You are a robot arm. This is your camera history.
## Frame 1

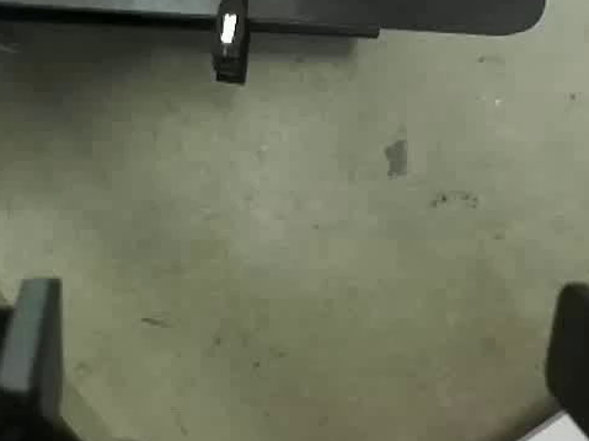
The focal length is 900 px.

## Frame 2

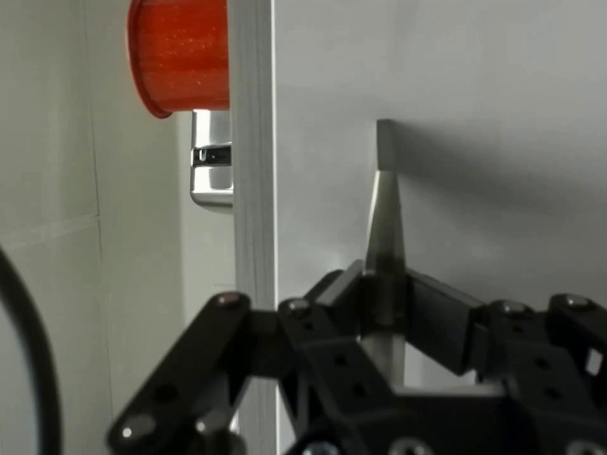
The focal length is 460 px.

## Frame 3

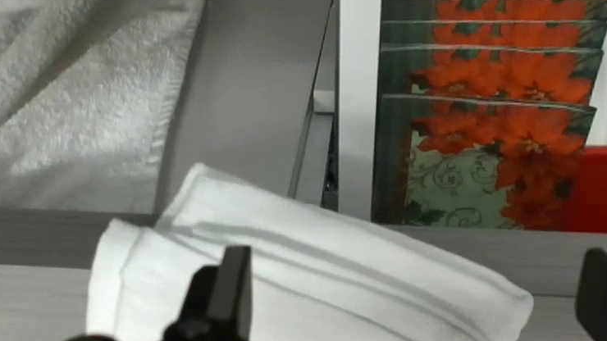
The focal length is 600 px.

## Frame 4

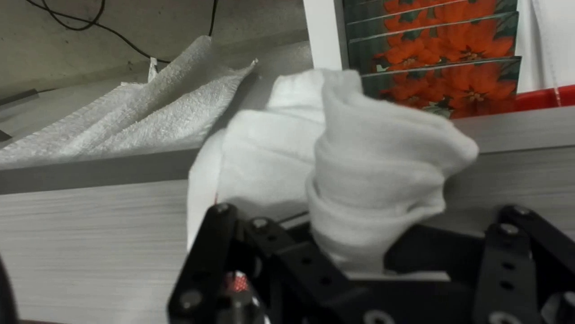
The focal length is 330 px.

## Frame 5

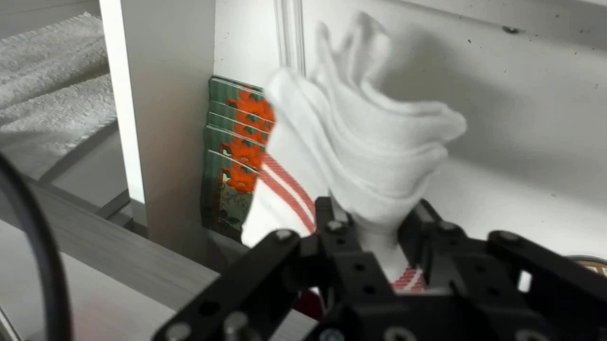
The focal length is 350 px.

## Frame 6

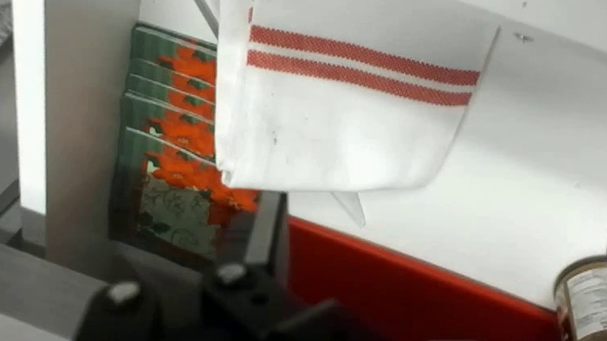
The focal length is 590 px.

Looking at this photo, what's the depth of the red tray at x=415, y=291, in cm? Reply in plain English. That's 47 centimetres.
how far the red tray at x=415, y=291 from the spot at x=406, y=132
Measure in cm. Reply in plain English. About 15 centimetres.
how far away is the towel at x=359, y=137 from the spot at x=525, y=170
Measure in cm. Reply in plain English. It's about 12 centimetres.
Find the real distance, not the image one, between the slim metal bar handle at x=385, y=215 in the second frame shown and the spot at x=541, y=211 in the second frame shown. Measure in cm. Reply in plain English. Roughly 6 centimetres in a straight line.
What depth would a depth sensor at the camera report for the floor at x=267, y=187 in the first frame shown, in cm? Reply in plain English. It's about 137 centimetres away.
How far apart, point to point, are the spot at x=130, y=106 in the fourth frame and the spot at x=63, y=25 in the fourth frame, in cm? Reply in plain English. Approximately 102 centimetres.
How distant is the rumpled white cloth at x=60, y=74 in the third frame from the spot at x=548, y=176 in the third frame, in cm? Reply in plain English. Estimated: 35 centimetres.
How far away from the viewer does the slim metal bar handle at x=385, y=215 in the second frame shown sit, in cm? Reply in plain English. Estimated at 16 centimetres.
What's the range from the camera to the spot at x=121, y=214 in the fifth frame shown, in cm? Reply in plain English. It's roughly 33 centimetres from the lens.
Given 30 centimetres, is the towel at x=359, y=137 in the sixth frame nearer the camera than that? No.
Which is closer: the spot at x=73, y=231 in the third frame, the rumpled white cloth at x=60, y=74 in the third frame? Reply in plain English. The spot at x=73, y=231 in the third frame.
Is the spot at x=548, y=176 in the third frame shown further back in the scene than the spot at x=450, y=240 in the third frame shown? Yes.
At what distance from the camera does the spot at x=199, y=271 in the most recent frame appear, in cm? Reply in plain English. 51 centimetres, roughly.
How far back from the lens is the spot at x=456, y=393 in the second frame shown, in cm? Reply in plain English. Looks like 10 centimetres.
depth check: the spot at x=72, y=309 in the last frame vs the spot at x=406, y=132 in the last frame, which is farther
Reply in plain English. The spot at x=406, y=132 in the last frame is farther.
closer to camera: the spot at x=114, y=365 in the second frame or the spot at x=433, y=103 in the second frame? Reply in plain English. The nearer one is the spot at x=433, y=103 in the second frame.
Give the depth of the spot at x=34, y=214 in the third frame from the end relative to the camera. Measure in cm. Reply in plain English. It's 20 centimetres away.
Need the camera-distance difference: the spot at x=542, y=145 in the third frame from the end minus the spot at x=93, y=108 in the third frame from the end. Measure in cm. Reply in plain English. About -40 centimetres.
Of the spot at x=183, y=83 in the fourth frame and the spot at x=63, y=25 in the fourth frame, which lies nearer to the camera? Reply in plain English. The nearer one is the spot at x=183, y=83 in the fourth frame.
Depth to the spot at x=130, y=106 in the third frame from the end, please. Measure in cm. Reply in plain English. Depth: 37 centimetres.
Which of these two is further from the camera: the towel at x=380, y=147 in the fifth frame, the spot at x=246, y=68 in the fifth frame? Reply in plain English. The spot at x=246, y=68 in the fifth frame.
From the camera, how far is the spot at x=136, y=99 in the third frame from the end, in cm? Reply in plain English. Its depth is about 39 centimetres.
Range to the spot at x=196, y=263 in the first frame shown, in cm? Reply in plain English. Around 139 centimetres.
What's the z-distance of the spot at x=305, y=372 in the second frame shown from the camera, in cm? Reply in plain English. It's roughly 10 centimetres from the lens.
